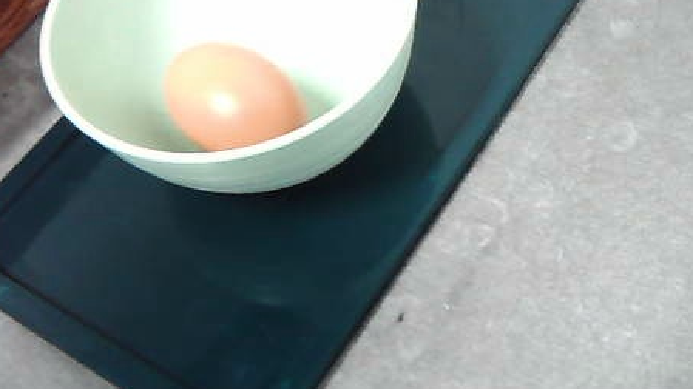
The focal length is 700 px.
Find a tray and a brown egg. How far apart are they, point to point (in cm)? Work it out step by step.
Tray: pixel (215, 306), depth ≈ 26.4 cm
Brown egg: pixel (229, 98), depth ≈ 24.9 cm
Gap across the image ≈ 7.5 cm
Depth gap = 26.4 - 24.9 = 1.5 cm
Straight-line distance = √(gap across the image² + depth gap²) = √(7.5² + 1.5²) = 7.6 cm
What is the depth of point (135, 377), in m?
0.250
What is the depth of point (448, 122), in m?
0.289
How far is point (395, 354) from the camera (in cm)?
25.5
